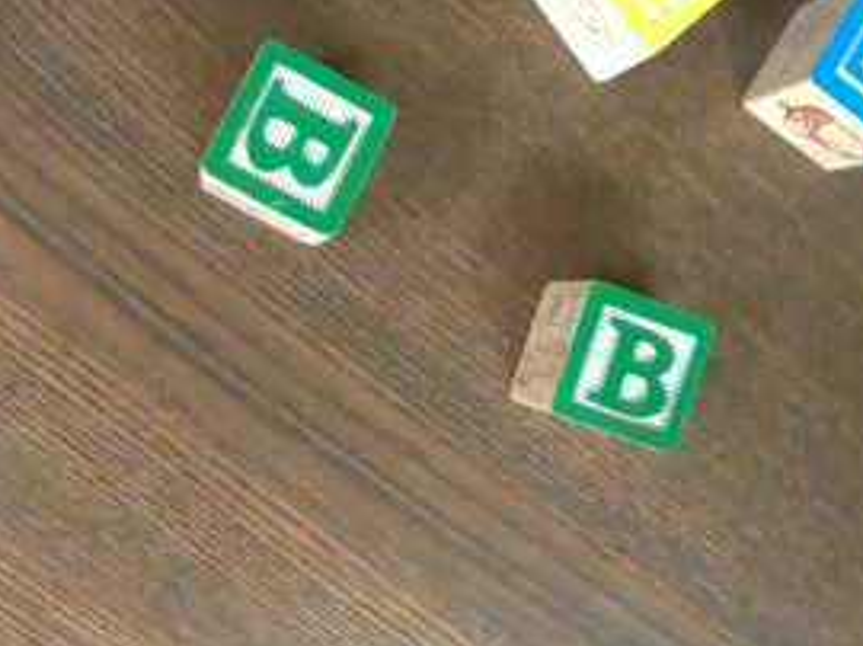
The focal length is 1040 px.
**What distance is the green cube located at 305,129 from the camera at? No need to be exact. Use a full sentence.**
Looking through the camera, the green cube located at 305,129 is about 21 centimetres away.

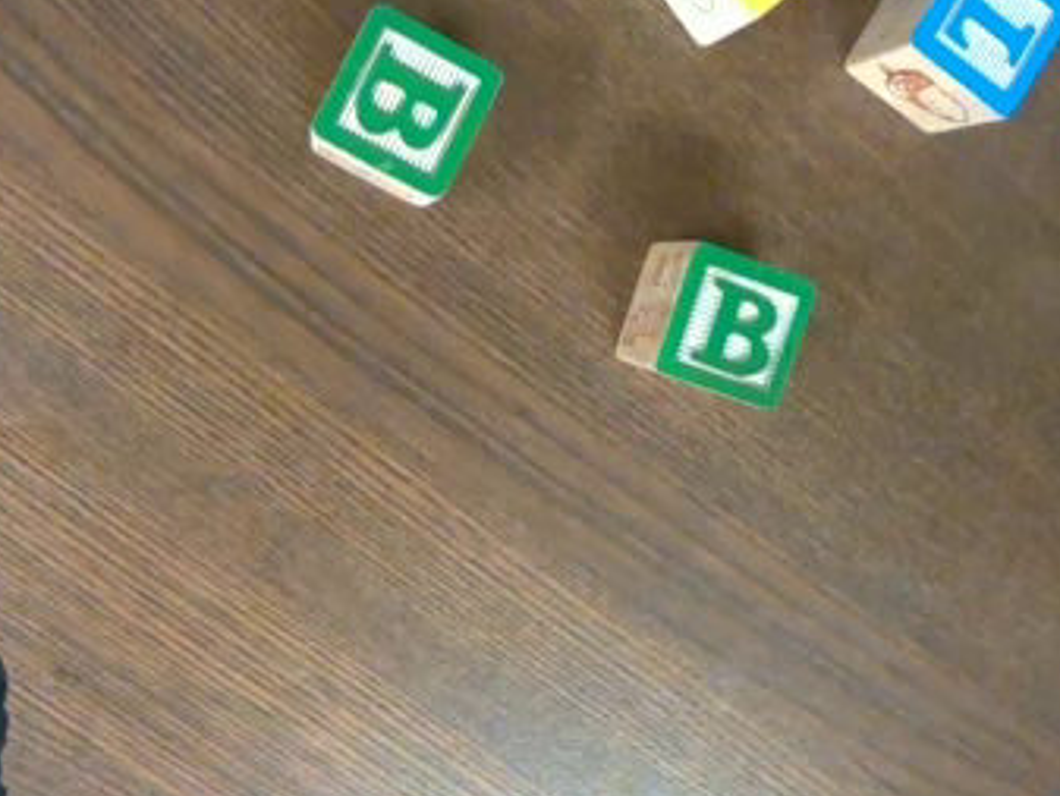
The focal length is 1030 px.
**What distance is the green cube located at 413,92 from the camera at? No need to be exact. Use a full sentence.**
Looking through the camera, the green cube located at 413,92 is about 21 centimetres away.

